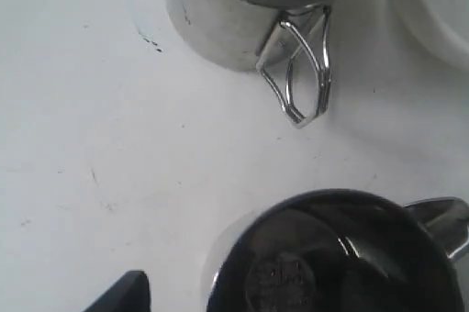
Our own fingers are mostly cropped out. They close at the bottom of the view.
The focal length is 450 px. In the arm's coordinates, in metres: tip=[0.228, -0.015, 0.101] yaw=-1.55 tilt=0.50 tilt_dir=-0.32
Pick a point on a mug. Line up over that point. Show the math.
Mug: pixel (274, 269)
Where the gripper would land: (208, 272)
Error right in the picture ~ 0.028 m
Error up in the picture ~ 0.002 m
Picture right, in the arm's axes = (cos(yaw), sin(yaw)) = (cos(-1.55), sin(-1.55)) = (0.021, -1.000)
Picture up, in the arm's axes = (-sin(yaw), cos(yaw)) = (1.000, 0.021)
Move = error right * picture right + error up * picture up = 0.028 * (0.021, -1.000) + 0.002 * (1.000, 0.021) = (0.003, -0.028) m
Target = tip + move = (0.228, -0.015) + (0.003, -0.028) = (0.231, -0.043) m
Length of the move = sqrt(0.003**2 + (-0.028)**2) = 0.028 m
Lined up already (within 0.02 m)? 0.028 >= 0.02, so no
